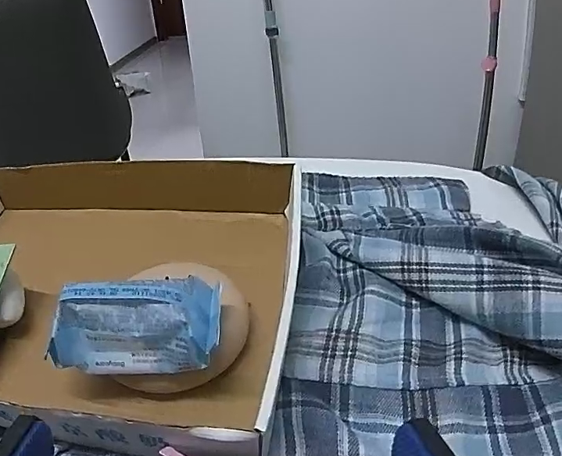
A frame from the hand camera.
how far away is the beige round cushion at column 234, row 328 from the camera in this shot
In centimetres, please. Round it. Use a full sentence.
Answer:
The estimated depth of the beige round cushion at column 234, row 328 from the camera is 23 centimetres.
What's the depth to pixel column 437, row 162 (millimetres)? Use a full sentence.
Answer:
Relative to the camera, pixel column 437, row 162 sits at a depth of 1391 millimetres.
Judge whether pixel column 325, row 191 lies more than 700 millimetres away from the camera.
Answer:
no
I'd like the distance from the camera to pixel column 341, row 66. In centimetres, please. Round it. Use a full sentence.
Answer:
Looking through the camera, pixel column 341, row 66 is about 128 centimetres away.
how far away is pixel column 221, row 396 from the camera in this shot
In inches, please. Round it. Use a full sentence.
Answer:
In camera coordinates, pixel column 221, row 396 has a depth of 8 inches.
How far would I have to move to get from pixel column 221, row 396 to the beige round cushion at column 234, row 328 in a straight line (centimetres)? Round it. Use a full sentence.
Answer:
Taking depth into account, pixel column 221, row 396 and the beige round cushion at column 234, row 328 are 3 centimetres apart.
